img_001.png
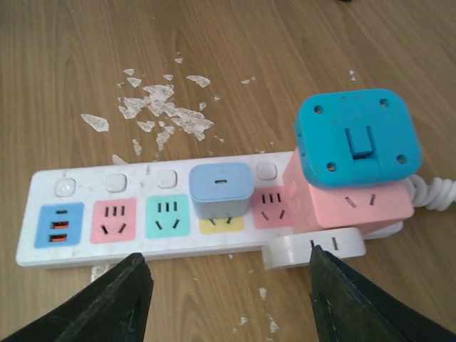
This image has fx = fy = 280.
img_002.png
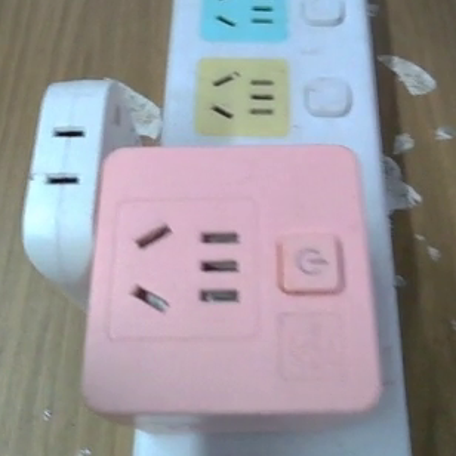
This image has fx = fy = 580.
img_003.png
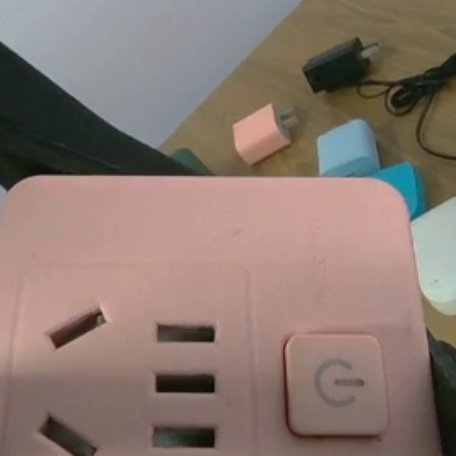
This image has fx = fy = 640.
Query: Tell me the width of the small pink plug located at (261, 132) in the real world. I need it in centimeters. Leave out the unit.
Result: 4.0
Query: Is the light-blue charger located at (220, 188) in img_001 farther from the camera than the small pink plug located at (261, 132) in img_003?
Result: Nope
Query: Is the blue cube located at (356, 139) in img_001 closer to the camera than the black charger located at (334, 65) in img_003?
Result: Yep
